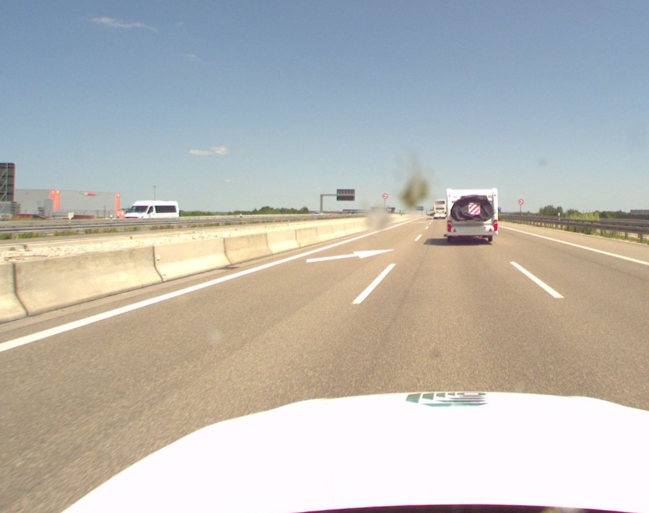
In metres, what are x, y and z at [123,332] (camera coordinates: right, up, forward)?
(-2.41, -0.90, 7.10)

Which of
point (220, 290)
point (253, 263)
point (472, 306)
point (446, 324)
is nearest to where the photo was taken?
point (446, 324)

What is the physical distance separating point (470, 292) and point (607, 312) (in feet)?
8.95

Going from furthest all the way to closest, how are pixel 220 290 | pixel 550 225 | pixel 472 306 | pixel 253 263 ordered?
pixel 550 225, pixel 253 263, pixel 220 290, pixel 472 306

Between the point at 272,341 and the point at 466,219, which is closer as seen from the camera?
the point at 272,341

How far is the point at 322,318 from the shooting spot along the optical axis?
7.39m

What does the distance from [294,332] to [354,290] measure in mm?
3250

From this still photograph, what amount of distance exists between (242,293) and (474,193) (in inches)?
510

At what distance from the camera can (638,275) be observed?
33.1ft

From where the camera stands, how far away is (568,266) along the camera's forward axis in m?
12.1

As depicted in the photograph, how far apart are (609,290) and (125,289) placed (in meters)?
9.34

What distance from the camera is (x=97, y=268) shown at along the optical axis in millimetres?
10432

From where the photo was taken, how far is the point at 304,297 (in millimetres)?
9260

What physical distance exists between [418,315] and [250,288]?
4411 millimetres

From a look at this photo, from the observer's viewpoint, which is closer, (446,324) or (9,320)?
(446,324)

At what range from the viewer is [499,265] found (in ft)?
42.5

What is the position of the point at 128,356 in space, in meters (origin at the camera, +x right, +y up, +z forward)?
(-1.99, -1.02, 6.06)

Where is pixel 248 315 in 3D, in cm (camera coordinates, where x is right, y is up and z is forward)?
(-102, -84, 783)

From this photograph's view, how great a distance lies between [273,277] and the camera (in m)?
12.2

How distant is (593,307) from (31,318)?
8.48m

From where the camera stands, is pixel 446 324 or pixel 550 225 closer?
pixel 446 324

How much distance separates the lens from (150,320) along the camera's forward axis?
797 cm

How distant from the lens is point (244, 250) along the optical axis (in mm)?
16808
